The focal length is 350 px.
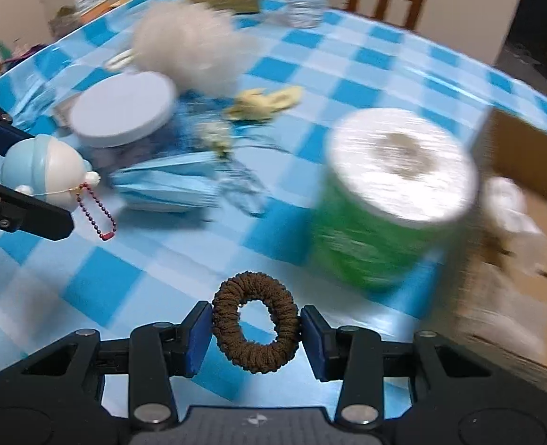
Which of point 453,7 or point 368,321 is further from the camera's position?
point 453,7

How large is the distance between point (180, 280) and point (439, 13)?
2115 mm

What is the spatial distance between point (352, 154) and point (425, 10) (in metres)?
2.044

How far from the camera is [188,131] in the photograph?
331 mm

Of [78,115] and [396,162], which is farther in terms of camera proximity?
[78,115]

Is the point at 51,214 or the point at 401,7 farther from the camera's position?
the point at 401,7

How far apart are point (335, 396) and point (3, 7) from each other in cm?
136.4

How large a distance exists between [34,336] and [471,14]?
2249 millimetres

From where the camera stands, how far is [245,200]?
30.8 cm

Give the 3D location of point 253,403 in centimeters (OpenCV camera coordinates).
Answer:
(-1.3, 12.1, 21.4)

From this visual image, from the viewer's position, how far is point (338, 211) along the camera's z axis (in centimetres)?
21.9

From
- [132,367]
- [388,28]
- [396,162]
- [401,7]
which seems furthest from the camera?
[401,7]

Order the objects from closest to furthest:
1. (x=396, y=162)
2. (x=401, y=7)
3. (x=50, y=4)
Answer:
(x=396, y=162), (x=50, y=4), (x=401, y=7)

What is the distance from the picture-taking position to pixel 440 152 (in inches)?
8.47

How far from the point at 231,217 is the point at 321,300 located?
103 mm

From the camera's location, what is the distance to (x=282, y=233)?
29.1 centimetres

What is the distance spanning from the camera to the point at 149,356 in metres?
0.073

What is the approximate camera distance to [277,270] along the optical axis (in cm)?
27.2

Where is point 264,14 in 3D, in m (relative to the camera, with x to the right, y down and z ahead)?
(-0.012, -0.368, 0.544)

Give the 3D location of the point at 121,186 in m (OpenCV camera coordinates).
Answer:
(-0.117, -0.029, 0.252)

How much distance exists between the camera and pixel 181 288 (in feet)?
0.849

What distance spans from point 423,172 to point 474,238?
59 mm

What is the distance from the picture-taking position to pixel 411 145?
0.711 ft
